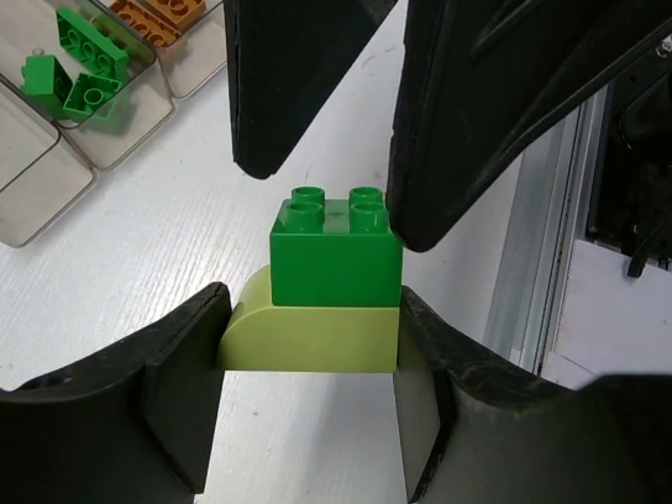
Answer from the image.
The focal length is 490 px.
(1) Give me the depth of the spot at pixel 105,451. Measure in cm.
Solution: about 6.9 centimeters
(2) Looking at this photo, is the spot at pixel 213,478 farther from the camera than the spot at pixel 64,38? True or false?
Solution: false
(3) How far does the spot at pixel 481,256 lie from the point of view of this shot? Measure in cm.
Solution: about 35.9 centimeters
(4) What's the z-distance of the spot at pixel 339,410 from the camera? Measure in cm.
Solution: about 31.9 centimeters
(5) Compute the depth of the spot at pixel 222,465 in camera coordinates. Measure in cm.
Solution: about 30.2 centimeters
